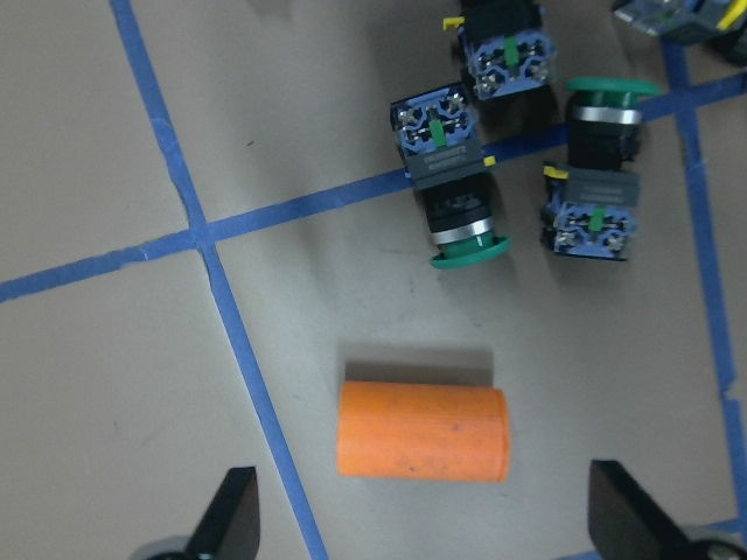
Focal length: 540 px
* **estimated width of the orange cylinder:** 4.3 centimeters
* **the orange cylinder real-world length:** 7.9 centimeters
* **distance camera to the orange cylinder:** 25.0 centimeters
